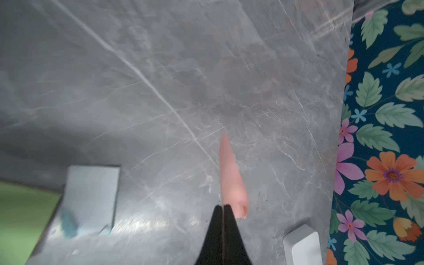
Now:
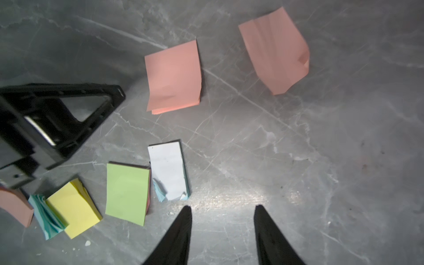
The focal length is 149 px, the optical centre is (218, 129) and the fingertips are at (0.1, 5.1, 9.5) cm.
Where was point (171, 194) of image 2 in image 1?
[85, 228]
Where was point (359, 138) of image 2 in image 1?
[258, 190]
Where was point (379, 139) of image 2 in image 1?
[267, 192]
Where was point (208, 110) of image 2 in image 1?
[163, 144]
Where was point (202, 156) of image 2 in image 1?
[141, 187]
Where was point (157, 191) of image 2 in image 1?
[61, 224]
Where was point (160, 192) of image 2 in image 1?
[70, 225]
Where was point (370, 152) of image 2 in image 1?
[261, 199]
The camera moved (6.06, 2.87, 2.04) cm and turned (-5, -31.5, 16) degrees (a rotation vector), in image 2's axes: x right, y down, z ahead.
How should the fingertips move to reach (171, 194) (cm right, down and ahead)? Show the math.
In image 1: (85, 228)
Lens distortion: small
Without the rotation = (85, 228) rotated by (5, 31.5, -16) degrees = (214, 207)
Disparity in x = 214 − 171 = 43 px
Pixels from centre = 214 − 218 = -4 px
Depth = (focal length × move right − pixels from centre × move ahead) ÷ disparity = (149 × 6.06 − (-4) × 2.04) ÷ 43 = (902.94 − (-8.16)) ÷ 43 = 911.1 ÷ 43 = 21.2 cm
Right of the camera ≈ -6.8 cm
Down from the camera ≈ 8.7 cm
Offset = (right, down, depth) − fingertips = (-6.8, 8.7, 21.2) − (0.1, 5.1, 9.5) = (-6.9, 3.6, 11.7) cm
Would the fingertips close on that exact spot? no
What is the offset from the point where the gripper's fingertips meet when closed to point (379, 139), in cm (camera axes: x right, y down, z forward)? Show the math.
In image 1: (267, 192)
Lens distortion: small, but non-square pixels can throw off triangulation
Depth by eye ≈ 16.3 cm
Right of the camera = (x − centre x) × depth ÷ focal length = (379 − 218) × 16.3 ÷ 149 = 17.6 cm
Down from the camera = (y − centre y) × depth ÷ focal length = (139 − 129) × 16.3 ÷ 149 = 1.1 cm
Offset = (right, down, depth) − fingertips = (17.6, 1.1, 16.3) − (0.1, 5.1, 9.5) = (17.5, -4.0, 6.8) cm
Would the fingertips close on that exact spot? no
